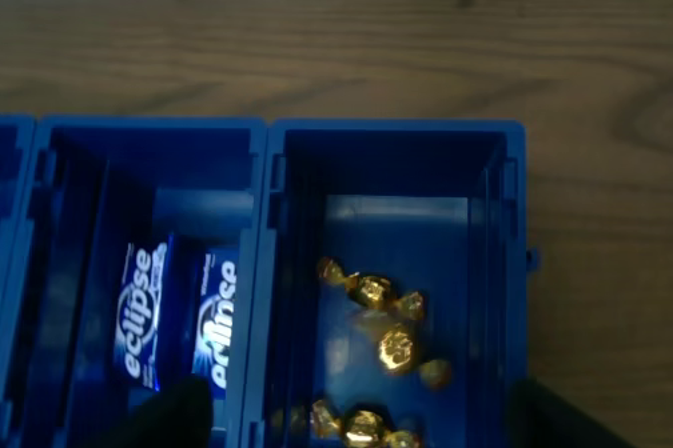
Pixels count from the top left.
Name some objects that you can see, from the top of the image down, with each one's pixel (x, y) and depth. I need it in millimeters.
1. blue eclipse gum pack: [218, 283], 215 mm
2. gold wrapped candy: [370, 291], 223 mm
3. blue eclipse gum pack: [155, 302], 209 mm
4. gold wrapped candy: [398, 350], 211 mm
5. gold wrapped candy: [435, 374], 217 mm

